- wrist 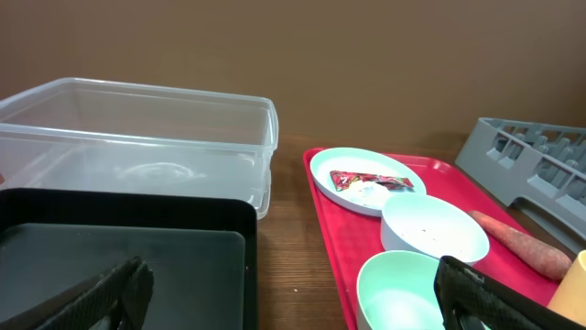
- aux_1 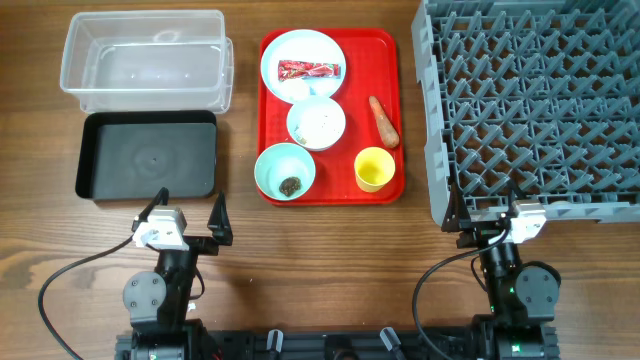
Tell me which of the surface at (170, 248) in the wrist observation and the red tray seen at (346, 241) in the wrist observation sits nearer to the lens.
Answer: surface at (170, 248) in the wrist observation
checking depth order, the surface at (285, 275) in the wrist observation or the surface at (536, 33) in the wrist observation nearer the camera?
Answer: surface at (285, 275) in the wrist observation
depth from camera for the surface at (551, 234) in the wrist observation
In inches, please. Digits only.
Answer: 17.5
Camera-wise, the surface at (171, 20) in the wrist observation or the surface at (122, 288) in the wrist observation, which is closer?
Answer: surface at (122, 288) in the wrist observation
